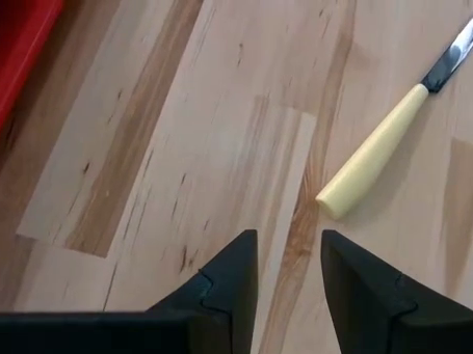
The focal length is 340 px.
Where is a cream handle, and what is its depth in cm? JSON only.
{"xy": [345, 190], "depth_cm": 18.7}
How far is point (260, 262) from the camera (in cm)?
18.1
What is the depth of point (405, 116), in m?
0.209
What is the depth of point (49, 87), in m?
0.178
